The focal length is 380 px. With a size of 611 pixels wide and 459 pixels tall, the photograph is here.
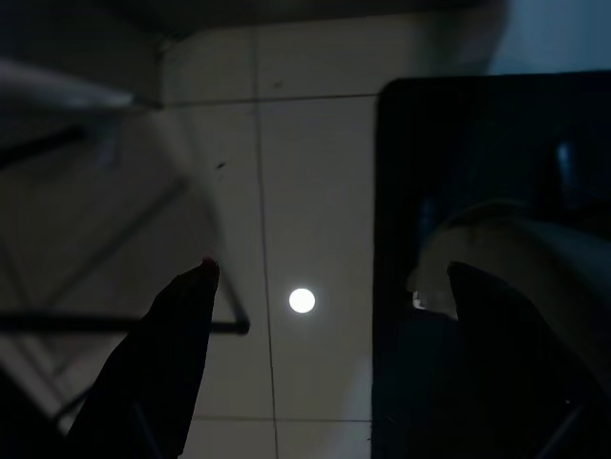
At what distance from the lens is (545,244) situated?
6.64 inches

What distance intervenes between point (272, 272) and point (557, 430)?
0.609 meters

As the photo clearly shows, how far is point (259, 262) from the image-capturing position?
661 millimetres

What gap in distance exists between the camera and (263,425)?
774 millimetres

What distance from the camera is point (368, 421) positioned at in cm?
75.7

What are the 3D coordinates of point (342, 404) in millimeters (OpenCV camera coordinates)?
(73, 344, 753)

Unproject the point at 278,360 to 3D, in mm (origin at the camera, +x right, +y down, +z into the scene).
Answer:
(-51, 250, 729)

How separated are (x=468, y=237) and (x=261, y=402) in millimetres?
643

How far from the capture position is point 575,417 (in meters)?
0.063

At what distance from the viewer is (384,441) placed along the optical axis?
29.99 inches

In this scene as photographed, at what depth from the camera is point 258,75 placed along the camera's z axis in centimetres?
58.4

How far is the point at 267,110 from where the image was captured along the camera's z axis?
1.944ft

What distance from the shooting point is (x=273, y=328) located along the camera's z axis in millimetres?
707

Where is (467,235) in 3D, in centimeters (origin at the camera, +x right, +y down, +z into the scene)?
(10.8, 0.4, 25.3)
